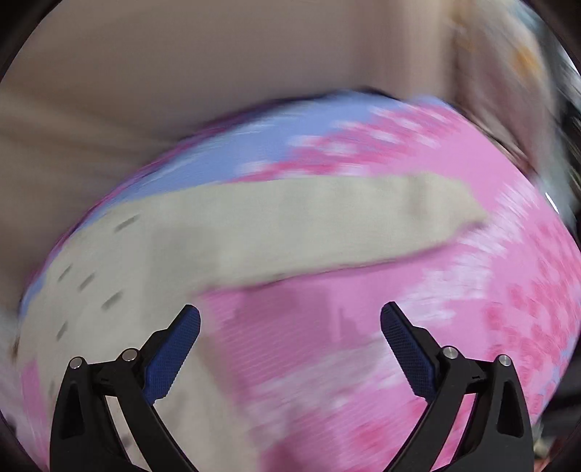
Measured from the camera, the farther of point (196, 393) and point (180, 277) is point (180, 277).
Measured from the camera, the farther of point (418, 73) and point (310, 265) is point (418, 73).
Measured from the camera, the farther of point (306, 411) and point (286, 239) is point (286, 239).
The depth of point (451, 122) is 38.6 cm.
